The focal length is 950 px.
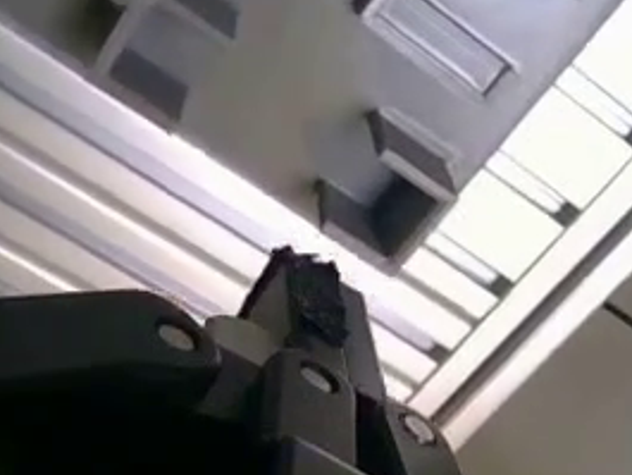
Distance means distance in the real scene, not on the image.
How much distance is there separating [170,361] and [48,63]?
26.8cm

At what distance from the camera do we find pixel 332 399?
114 mm

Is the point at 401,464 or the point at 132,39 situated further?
the point at 132,39

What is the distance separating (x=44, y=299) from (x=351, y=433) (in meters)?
0.04

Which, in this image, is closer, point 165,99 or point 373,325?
point 165,99

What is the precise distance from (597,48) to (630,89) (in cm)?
2.1

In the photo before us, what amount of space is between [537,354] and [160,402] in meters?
0.33

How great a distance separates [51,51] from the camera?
34.2cm

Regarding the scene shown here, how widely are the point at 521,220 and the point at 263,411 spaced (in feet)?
0.95

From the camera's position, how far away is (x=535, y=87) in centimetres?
34.9

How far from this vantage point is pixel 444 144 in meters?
0.36

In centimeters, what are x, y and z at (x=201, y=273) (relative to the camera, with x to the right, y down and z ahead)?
(-4.7, 1.5, 38.6)

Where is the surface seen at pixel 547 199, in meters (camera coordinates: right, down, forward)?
(0.091, -0.014, 0.381)

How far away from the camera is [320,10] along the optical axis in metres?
0.33

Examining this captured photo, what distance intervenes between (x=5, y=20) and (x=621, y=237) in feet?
0.81

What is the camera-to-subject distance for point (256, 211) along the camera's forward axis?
375 millimetres

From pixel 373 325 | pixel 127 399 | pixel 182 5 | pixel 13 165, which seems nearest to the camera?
pixel 127 399

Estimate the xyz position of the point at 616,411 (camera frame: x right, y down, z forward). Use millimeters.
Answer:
(449, 261, 1407)

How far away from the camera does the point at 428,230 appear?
33.2cm

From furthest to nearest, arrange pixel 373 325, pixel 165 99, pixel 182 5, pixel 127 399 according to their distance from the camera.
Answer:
pixel 373 325 > pixel 165 99 > pixel 182 5 > pixel 127 399

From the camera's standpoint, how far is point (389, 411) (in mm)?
122

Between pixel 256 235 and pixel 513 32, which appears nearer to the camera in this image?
pixel 513 32

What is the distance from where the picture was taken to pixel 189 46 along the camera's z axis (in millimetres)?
338
